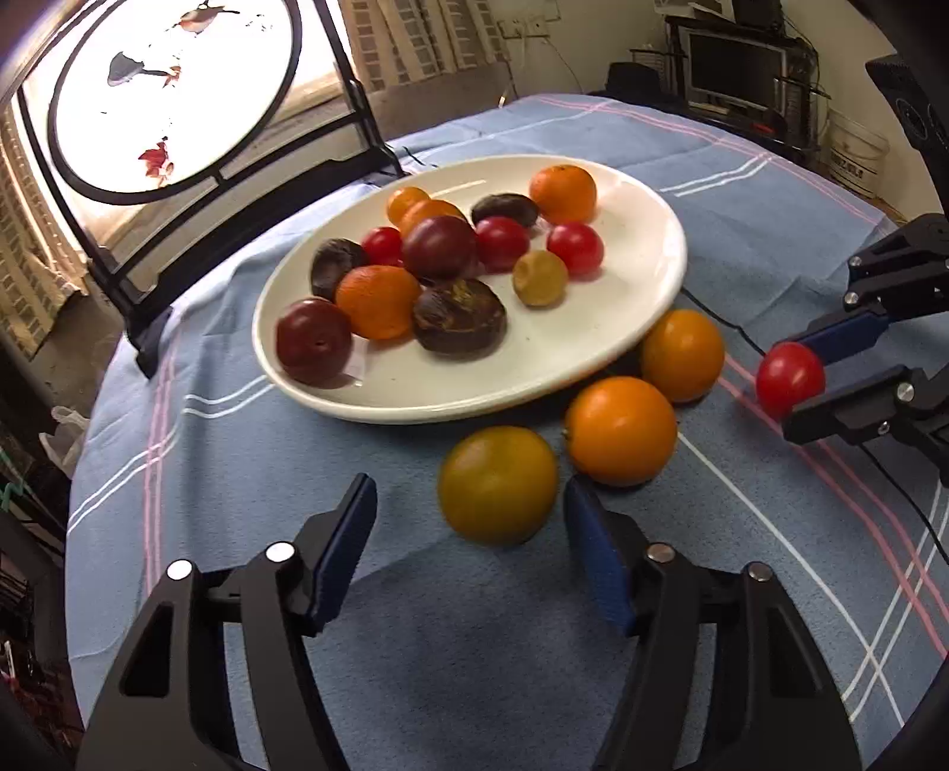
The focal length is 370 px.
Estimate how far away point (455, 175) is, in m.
0.27
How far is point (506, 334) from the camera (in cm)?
17.1
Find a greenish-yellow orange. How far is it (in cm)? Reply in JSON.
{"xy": [497, 485], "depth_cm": 10.2}
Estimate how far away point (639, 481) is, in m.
0.11
